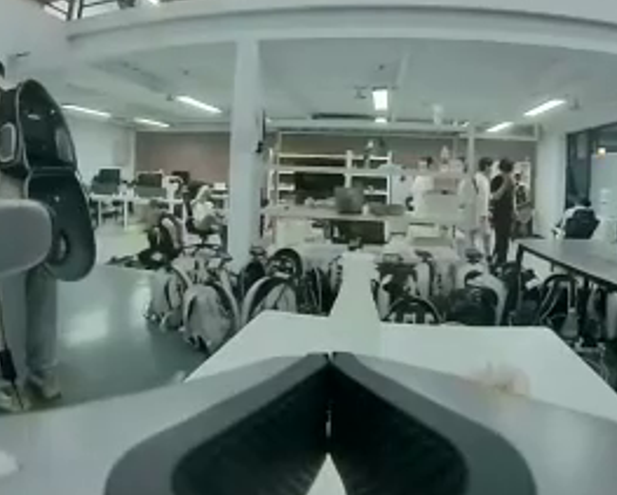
Question: Say the depth of the spot at (125, 17). Use metres. Roughly is fine.
Answer: About 3.0m.

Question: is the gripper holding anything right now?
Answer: No, it looks empty

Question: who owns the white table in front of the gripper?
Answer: Can't tell from the photo

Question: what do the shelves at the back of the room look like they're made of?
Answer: Probably metal or painted wood

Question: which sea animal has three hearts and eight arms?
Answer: An octopus has three hearts and eight arms.

Question: Is the spot at (141, 22) or the spot at (348, 1) the nearer one?
Answer: The spot at (348, 1).

Question: How far does the camera sit from the table at pixel (409, 348)? Use metres. Roughly is fine.
Answer: About 0.7m.

Question: does the spot at (160, 292) sit further than 3m away from the lens
Reply YES or NO.
Answer: NO.

